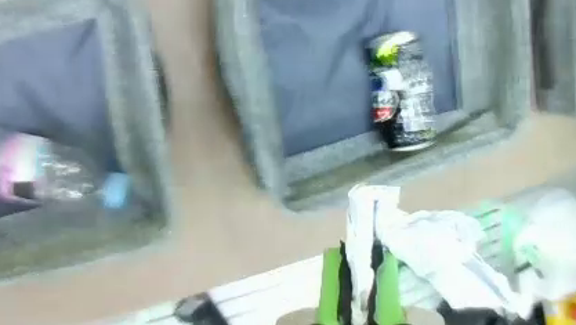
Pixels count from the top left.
Q1. Which way, left or right in the camera's view, would the bottle seen at [26, 169] move if kicked on the side turned away from the dark can seen at [401, 76]?
A) left
B) right
A1. B

Q2. A speaker who always confuses left and right asks for 'the left one' of the bottle seen at [26, 169] and the dark can seen at [401, 76] in this picture. Which do they actually want, the bottle seen at [26, 169] or the dark can seen at [401, 76]?
A) the bottle
B) the dark can
A2. B

